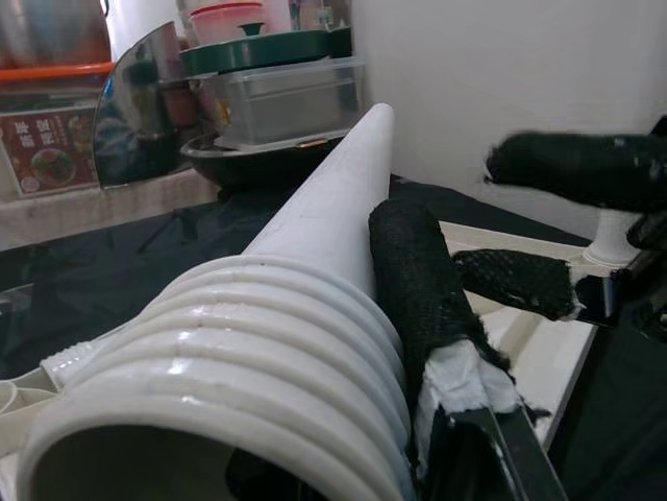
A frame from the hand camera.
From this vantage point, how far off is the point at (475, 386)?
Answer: 0.064 metres
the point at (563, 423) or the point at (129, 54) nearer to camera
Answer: The point at (563, 423)
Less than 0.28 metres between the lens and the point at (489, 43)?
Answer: No
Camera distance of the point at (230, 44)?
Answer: 0.763 metres
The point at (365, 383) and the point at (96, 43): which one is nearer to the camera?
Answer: The point at (365, 383)
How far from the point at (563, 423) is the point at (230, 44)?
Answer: 0.762 metres
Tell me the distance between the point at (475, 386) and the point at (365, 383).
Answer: 0.017 metres
